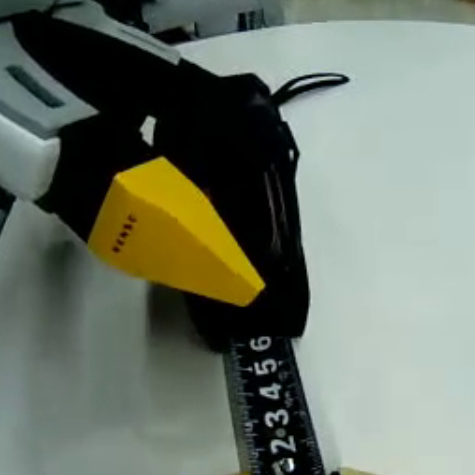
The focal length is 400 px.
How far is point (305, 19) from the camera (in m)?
2.620
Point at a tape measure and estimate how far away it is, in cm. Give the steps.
Position in the image: (270, 408)
Edges: (238, 433), (309, 415)
Size in pixels = √((309 - 238)² + (433 - 415)²) = 73 px
True size ≈ 2.4 cm
Distance from the camera = focal length · true size / size in pixels = 400 · 2.4 / 73 = 13.2 cm
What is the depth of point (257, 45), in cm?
37.1
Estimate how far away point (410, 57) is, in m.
0.337
